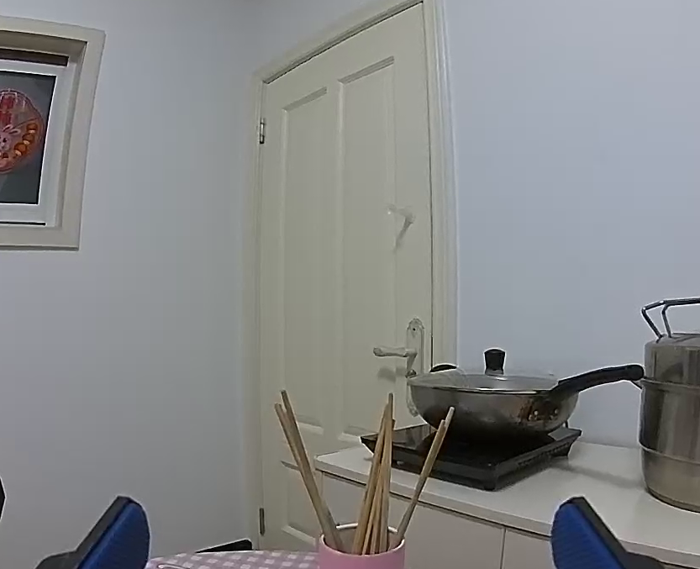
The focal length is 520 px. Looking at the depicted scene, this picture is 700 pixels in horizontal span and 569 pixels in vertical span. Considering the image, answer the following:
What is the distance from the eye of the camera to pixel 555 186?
109.7cm

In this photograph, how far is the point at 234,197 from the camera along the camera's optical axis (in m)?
2.035

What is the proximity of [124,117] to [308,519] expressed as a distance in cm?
160.2

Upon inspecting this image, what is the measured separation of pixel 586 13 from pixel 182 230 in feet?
4.971

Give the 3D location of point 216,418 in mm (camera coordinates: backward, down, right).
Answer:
(-1904, 507, -514)

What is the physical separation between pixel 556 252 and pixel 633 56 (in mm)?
492

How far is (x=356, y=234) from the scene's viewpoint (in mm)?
1574

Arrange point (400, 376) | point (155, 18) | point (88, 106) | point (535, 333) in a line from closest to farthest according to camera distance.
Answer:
1. point (535, 333)
2. point (400, 376)
3. point (88, 106)
4. point (155, 18)

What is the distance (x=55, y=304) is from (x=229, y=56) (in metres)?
1.245

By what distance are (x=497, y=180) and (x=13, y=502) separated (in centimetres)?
175.5

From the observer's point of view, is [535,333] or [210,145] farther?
[210,145]

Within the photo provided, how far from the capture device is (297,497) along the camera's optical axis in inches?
67.84

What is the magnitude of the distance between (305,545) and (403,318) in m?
0.921

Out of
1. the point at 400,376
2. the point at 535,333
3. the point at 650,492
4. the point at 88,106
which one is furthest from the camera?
the point at 88,106

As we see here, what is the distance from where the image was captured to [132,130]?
175.8 cm

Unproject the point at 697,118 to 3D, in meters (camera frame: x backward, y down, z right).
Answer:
(-0.847, -0.360, 0.695)

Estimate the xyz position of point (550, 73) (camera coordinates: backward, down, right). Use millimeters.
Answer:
(-1106, -514, 470)

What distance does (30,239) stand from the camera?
149.8 centimetres

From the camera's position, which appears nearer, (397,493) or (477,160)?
(397,493)

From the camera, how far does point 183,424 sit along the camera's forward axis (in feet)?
5.951

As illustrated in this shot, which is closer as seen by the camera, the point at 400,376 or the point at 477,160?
the point at 477,160

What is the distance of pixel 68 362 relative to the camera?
1.553 metres

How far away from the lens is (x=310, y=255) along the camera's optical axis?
173.8 cm
